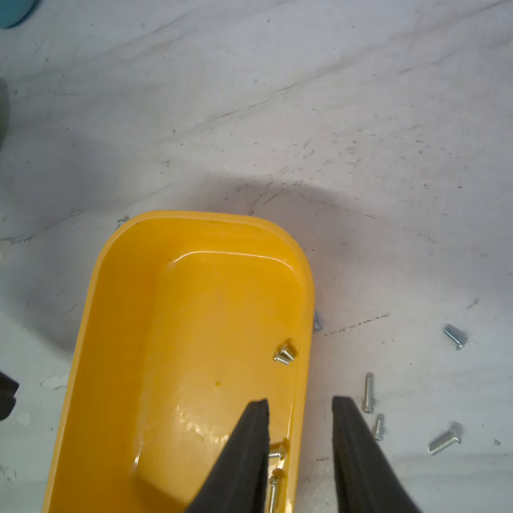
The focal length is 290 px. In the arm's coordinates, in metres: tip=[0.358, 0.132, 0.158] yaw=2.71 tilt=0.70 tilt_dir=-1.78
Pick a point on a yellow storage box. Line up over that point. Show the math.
Yellow storage box: pixel (182, 355)
Going straight down, the gripper lands at: (333, 360)
Offset right in the picture ~ -0.133 m
Offset up in the picture ~ -0.001 m
Picture right, in the arm's axes = (cos(yaw), sin(yaw)) = (cos(2.71), sin(2.71)) = (-0.908, 0.418)
Picture up, in the arm's axes = (-sin(yaw), cos(yaw)) = (-0.418, -0.908)
Move = offset right * picture right + offset up * picture up = -0.133 * (-0.908, 0.418) + (-0.001) * (-0.418, -0.908) = (0.121, -0.055) m
Goal = tip + move = (0.358, 0.132) + (0.121, -0.055) = (0.479, 0.077) m
Length of the move = sqrt(0.121**2 + (-0.055)**2) = 0.133 m
Lined up before the move (within 0.02 m)? 0.133 >= 0.02, so no
